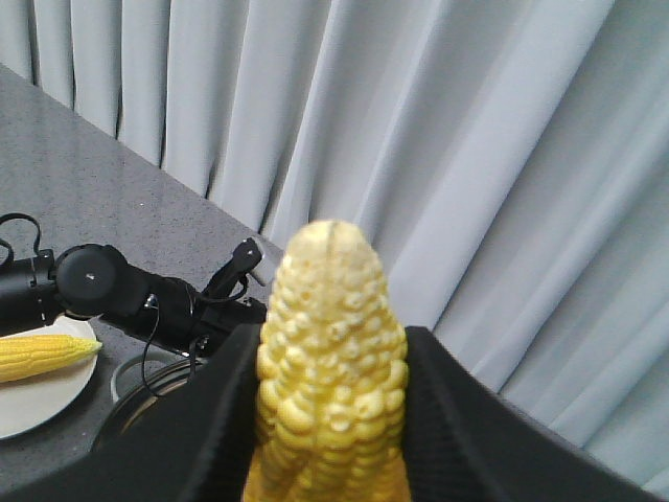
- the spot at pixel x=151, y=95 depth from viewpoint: 0.894 m
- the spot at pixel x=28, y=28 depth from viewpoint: 1.022 m
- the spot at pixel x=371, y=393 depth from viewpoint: 0.099 m
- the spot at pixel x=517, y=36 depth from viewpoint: 0.558 m
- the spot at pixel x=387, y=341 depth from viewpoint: 0.103 m
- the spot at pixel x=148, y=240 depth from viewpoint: 0.825 m
